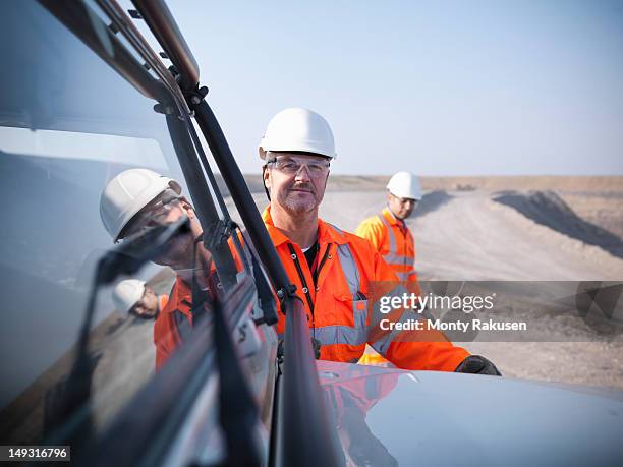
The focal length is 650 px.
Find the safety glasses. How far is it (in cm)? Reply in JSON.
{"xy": [297, 164], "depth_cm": 175.5}
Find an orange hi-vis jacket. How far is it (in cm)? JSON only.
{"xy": [351, 302], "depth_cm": 167.3}
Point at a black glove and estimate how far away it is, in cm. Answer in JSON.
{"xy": [477, 366], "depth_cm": 142.6}
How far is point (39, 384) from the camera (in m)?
0.721
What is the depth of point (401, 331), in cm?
162.4
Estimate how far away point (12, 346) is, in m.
0.724
